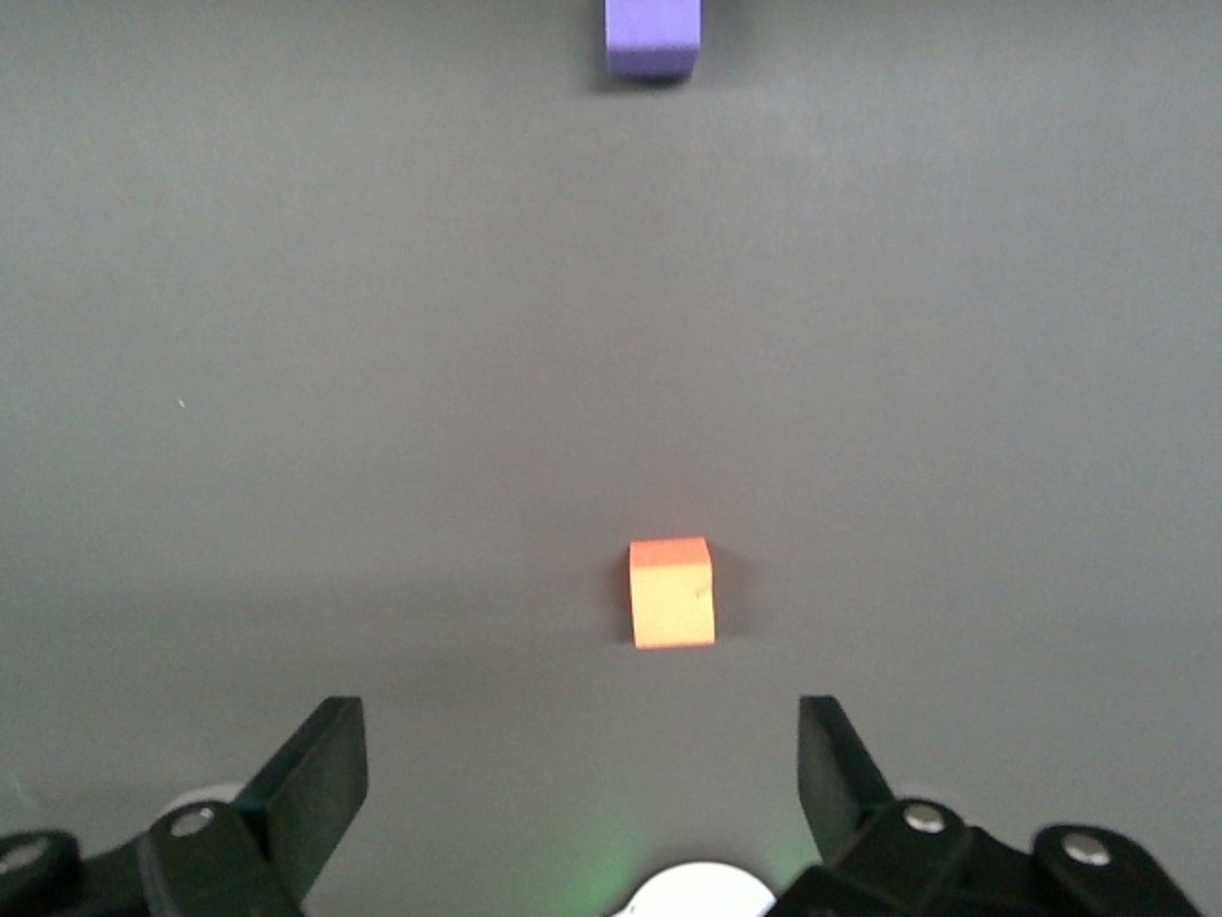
In this image, the depth of the orange block at (671,595) is roughly 0.555 meters.
The orange block at (671,595) measures 0.063 meters across.
Judging by eye, the purple block at (652,39) is 0.489 meters from the camera.
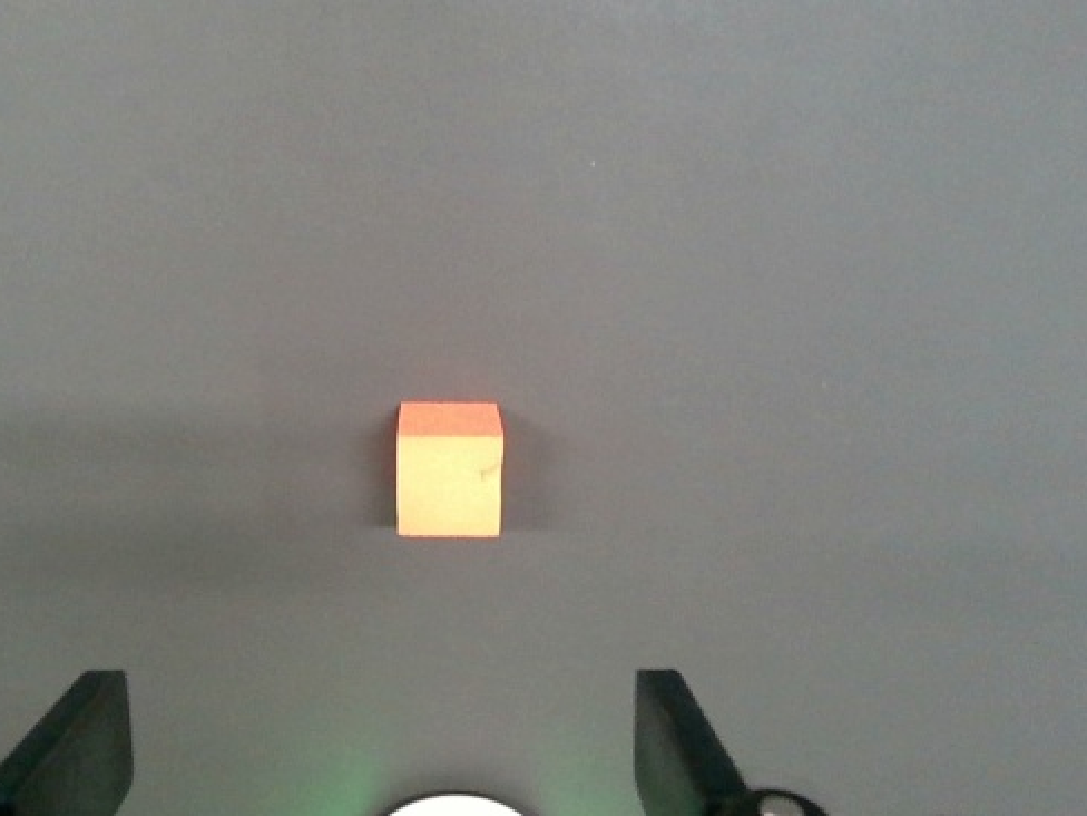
In this image, the depth of the orange block at (451,469) is roughly 0.497 meters.
